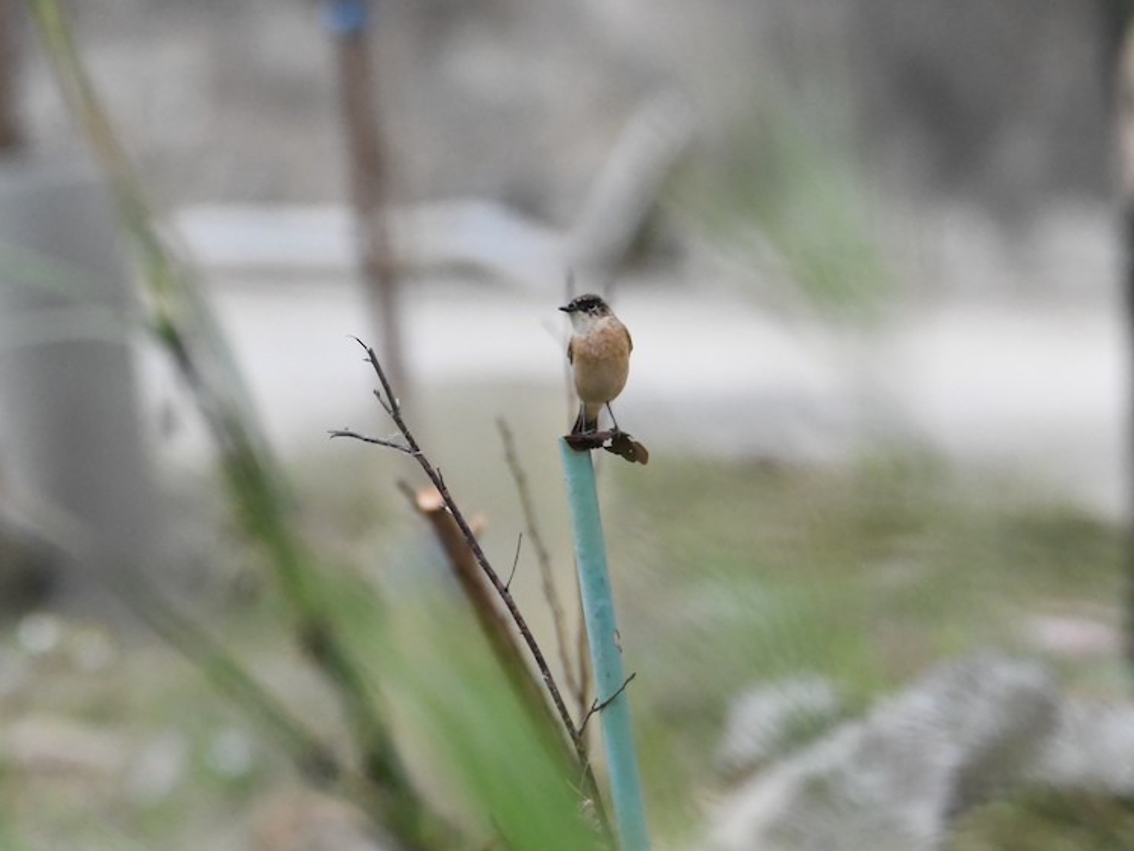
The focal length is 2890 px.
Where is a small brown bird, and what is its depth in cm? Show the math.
Location: (597, 359)
Opposite edges: (595, 296), (595, 430)
Apparent size = 430 - 296 = 134 px
True size ≈ 10.4 cm
Depth = focal length * true size / apparent size = 2890 * 10.4 / 134 = 224.3 cm
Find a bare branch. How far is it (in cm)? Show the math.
Location: (473, 544)
Opposite edges: (353, 338), (597, 803)
Apparent size = sqrt((597 - 353)^2 + (803 - 338)^2) = 525 px
True size ≈ 42.0 cm
Depth = focal length * true size / apparent size = 2890 * 42.0 / 525 = 231.2 cm
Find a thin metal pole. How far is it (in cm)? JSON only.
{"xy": [609, 677], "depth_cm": 226.6}
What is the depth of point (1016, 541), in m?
3.051
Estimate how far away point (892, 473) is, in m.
3.339
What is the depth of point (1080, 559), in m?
2.915
